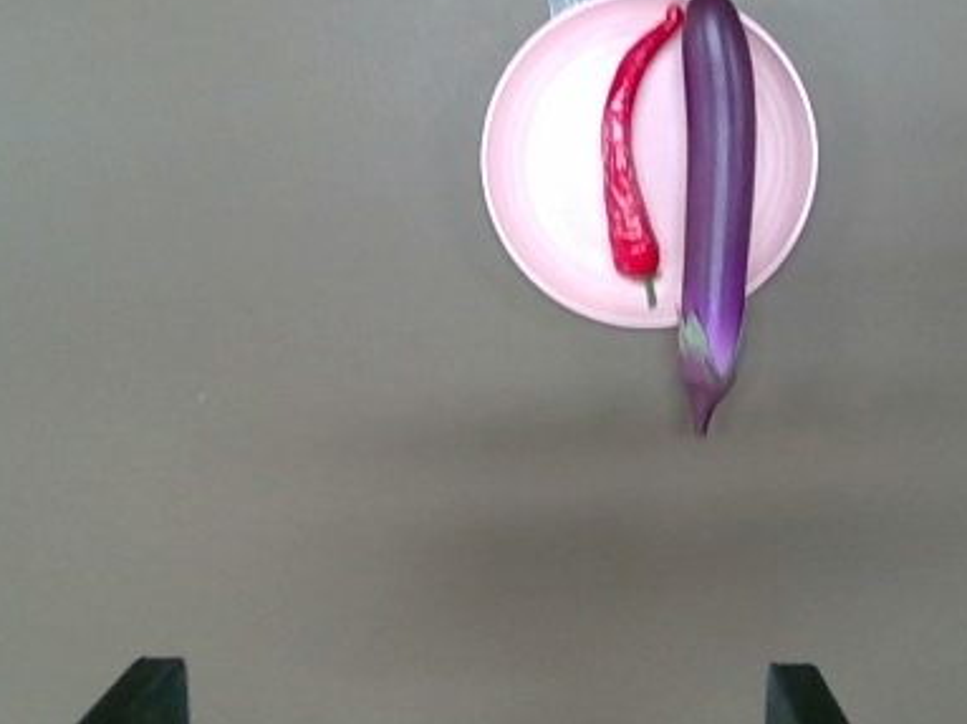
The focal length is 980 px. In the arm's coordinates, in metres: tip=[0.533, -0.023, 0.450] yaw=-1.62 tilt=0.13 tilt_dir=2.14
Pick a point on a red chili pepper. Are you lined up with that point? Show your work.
Red chili pepper: pixel (632, 240)
Going straight down, the gripper lands at: (602, 299)
Gap right in the picture ≈ 0.018 m
Gap up in the picture ≈ 0.036 m
Picture right, in the arm's axes = (cos(yaw), sin(yaw)) = (cos(-1.62), sin(-1.62)) = (-0.049, -0.999)
Picture up, in the arm's axes = (-sin(yaw), cos(yaw)) = (0.999, -0.049)
Move = gap right × picture right + gap up × picture up = 0.018 × (-0.049, -0.999) + 0.036 × (0.999, -0.049) = (0.035, -0.020) m
New position = tip + move = (0.533, -0.023) + (0.035, -0.020) = (0.568, -0.043) m
Length of the move = √(0.035² + (-0.020)²) = 0.040 m
Lined up (within 0.02 m)? 0.040 ≥ 0.02, so no
